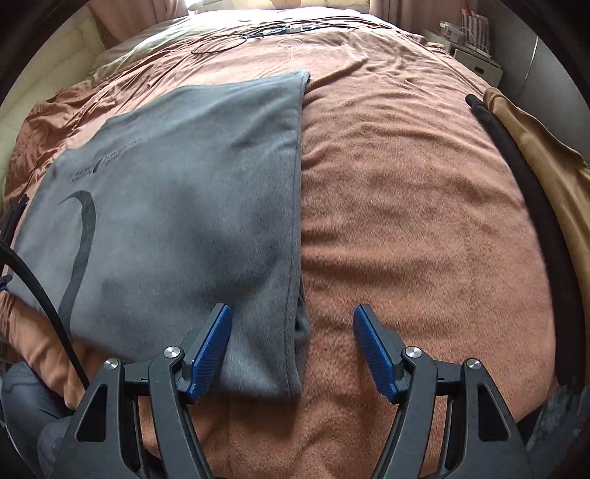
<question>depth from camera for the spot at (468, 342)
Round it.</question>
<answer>5 in.</answer>
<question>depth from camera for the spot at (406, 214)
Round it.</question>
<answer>7 in.</answer>
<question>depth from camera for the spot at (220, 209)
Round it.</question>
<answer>7 in.</answer>
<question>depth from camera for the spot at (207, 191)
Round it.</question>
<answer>7 in.</answer>
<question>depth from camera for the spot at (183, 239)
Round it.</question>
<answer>6 in.</answer>
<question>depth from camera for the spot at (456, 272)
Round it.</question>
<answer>6 in.</answer>
